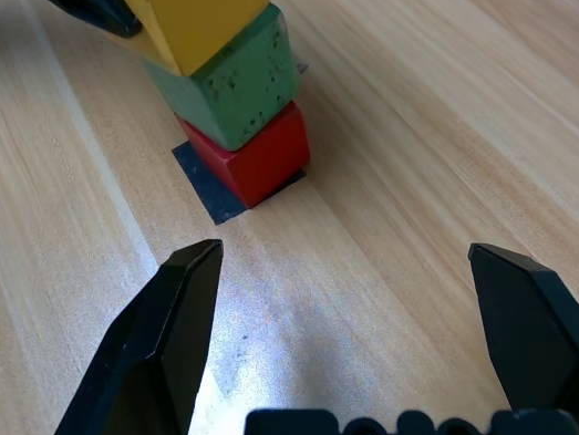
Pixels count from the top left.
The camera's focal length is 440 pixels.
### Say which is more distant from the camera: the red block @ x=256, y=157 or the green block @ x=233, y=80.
the red block

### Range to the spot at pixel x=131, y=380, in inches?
3.0in

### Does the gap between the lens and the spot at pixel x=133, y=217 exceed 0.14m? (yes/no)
yes

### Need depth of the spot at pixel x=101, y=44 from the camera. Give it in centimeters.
28.2cm

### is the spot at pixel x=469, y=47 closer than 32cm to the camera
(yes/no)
yes

